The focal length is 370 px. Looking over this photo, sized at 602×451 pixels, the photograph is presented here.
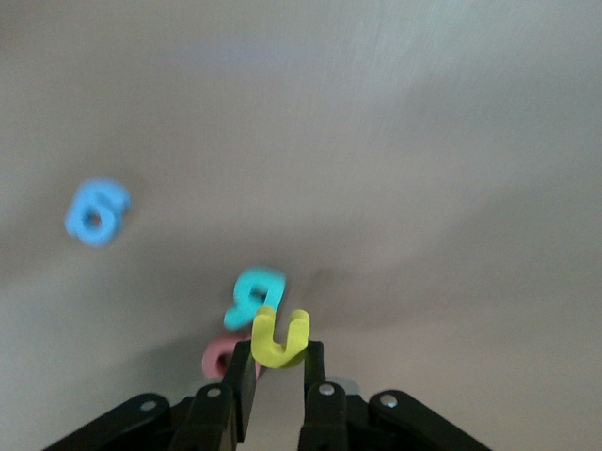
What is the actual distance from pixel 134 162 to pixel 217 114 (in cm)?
5.1

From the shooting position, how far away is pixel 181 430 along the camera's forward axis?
0.298 ft

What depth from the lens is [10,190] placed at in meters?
0.192

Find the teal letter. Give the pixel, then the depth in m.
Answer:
(256,292), 0.197 m

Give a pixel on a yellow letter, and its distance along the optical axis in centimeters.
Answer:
[277,356], 14.5 centimeters

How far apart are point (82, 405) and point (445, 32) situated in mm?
287

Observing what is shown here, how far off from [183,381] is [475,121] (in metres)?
0.213

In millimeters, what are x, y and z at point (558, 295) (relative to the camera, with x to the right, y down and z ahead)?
(139, 37, 196)

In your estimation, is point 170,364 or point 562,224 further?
point 170,364

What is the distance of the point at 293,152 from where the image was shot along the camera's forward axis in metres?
0.184

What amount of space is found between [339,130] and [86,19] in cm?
13.3

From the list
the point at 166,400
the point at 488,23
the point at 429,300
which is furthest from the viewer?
the point at 429,300

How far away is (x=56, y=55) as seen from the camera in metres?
0.177

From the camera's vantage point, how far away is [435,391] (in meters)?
0.210

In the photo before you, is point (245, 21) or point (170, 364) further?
point (170, 364)

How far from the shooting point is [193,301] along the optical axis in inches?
7.95

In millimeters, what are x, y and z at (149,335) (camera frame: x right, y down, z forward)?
(-88, 62, 207)

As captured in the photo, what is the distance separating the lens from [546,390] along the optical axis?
0.683ft

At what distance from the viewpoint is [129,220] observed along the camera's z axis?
193 mm
